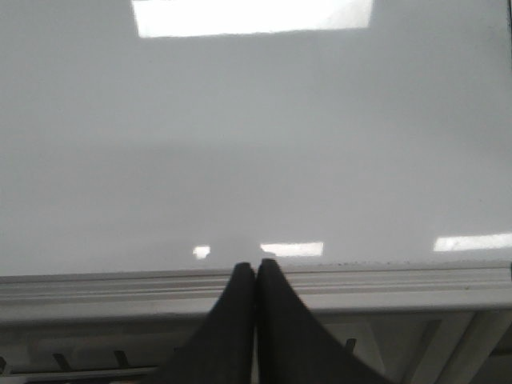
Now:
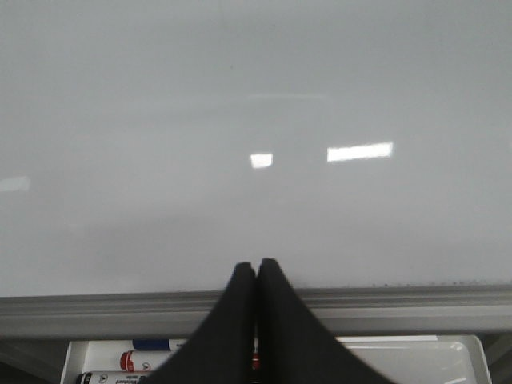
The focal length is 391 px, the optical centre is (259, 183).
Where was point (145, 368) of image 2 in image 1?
out of view
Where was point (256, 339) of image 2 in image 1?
on the gripper
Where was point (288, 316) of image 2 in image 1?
on the gripper
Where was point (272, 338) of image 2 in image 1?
on the gripper
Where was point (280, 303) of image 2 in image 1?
on the gripper
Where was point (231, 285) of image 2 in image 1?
on the gripper
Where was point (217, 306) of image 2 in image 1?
on the gripper
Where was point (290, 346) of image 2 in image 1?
on the gripper
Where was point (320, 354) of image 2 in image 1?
on the gripper
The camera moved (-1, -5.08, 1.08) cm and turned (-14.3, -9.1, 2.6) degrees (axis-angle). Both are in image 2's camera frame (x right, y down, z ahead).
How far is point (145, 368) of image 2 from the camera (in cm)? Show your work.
Same point in image 1: out of view, so can't triangulate
Estimated depth ≈ 29.6 cm
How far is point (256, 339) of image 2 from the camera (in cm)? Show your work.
Same point in image 1: it moves with the camera, so can't triangulate
Estimated depth ≈ 10.0 cm
